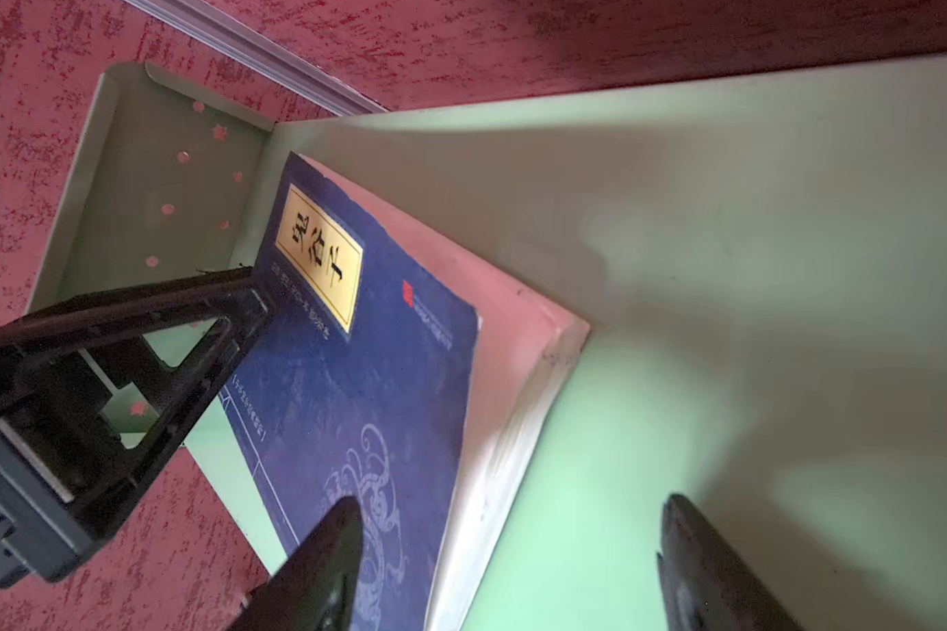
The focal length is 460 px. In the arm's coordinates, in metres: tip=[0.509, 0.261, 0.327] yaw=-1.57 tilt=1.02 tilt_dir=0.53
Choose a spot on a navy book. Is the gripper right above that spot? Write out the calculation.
Navy book: pixel (344, 399)
Going straight down, the gripper lands at: (570, 513)
Error right in the picture ≈ -0.077 m
Error up in the picture ≈ 0.030 m
Picture right, in the arm's axes = (cos(yaw), sin(yaw)) = (cos(-1.57), sin(-1.57)) = (0.001, -1.000)
Picture up, in the arm's axes = (-sin(yaw), cos(yaw)) = (1.000, 0.001)
Move = error right × picture right + error up × picture up = -0.077 × (0.001, -1.000) + 0.030 × (1.000, 0.001) = (0.030, 0.077) m
Goal = tip + move = (0.509, 0.261) + (0.030, 0.077) = (0.539, 0.338) m
Distance to move = √(0.030² + 0.077²) = 0.083 m
Lined up (within 0.02 m)? 0.083 ≥ 0.02, so no
